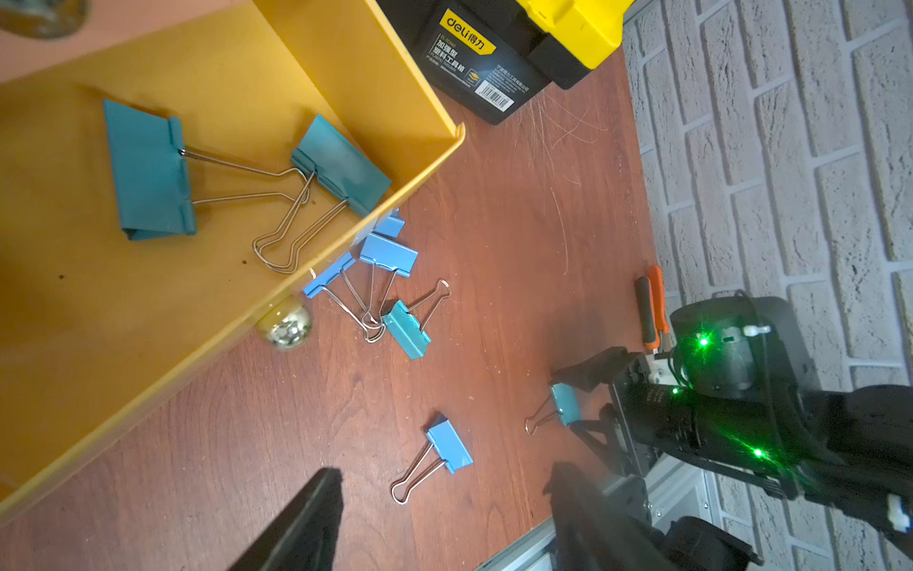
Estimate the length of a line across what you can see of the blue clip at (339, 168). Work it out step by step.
Physical size ≈ 2.8 cm
Opposite edges: (324, 187), (356, 148)
Apparent size = sqrt((356 - 324)^2 + (187 - 148)^2) = 50 px
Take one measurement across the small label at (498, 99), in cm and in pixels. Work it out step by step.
Physical size ≈ 4.1 cm
Opposite edges: (478, 85), (509, 107)
Apparent size = sqrt((509 - 478)^2 + (107 - 85)^2) = 38 px
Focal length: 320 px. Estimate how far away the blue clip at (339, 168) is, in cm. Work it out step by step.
Depth = focal length * physical size / apparent size = 320 * 2.8 / 50 = 17.9 cm
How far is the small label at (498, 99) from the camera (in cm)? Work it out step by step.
Depth = focal length * physical size / apparent size = 320 * 4.1 / 38 = 34.5 cm
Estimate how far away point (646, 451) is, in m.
0.341
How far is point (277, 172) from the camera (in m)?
0.179
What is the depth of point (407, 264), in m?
0.316
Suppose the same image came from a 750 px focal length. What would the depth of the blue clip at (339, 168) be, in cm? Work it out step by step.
Depth = focal length * physical size / apparent size = 750 * 2.8 / 50 = 42.0 cm
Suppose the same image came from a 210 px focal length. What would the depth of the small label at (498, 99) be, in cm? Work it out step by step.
Depth = focal length * physical size / apparent size = 210 * 4.1 / 38 = 22.7 cm
